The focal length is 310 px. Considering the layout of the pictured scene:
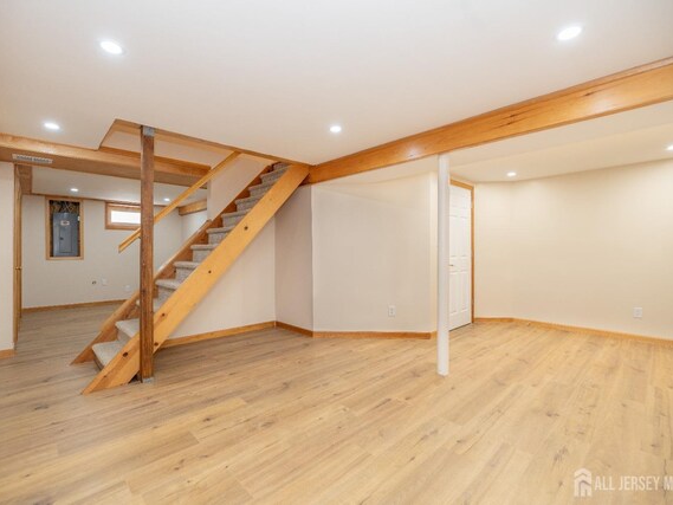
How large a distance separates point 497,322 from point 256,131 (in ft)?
15.8

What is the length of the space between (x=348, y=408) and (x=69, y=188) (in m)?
6.50

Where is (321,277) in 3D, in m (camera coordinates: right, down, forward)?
(-0.24, 0.36, 4.56)

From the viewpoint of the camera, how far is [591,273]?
478 centimetres

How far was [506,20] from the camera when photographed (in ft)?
5.31

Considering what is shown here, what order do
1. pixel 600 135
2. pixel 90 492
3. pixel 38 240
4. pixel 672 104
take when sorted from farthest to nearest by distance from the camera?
pixel 38 240, pixel 600 135, pixel 672 104, pixel 90 492

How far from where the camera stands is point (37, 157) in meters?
3.30

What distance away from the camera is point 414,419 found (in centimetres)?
236

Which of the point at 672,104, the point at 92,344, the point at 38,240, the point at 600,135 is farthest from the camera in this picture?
the point at 38,240

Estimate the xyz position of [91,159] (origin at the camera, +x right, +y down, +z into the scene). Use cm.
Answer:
(-287, -109, 351)

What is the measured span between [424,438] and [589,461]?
0.93 meters

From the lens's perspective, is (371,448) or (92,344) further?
(92,344)

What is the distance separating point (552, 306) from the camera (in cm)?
508

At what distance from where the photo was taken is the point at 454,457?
1949mm

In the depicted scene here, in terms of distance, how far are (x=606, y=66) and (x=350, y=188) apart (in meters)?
2.90

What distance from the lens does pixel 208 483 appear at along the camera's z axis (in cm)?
168

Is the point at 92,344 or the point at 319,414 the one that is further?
the point at 92,344

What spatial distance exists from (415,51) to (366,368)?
282 centimetres

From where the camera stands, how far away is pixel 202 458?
1.87m

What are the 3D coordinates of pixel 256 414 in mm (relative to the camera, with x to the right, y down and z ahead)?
(-626, 1245, 2380)

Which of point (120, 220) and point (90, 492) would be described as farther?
point (120, 220)

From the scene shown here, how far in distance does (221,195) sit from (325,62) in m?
3.27

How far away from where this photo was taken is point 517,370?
10.8 feet
